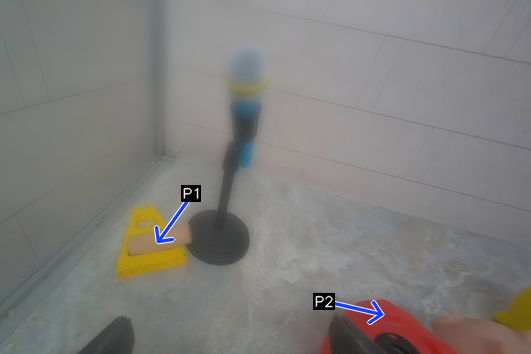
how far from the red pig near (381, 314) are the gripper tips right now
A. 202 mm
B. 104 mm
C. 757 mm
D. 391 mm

A

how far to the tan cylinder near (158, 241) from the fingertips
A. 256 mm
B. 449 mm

A

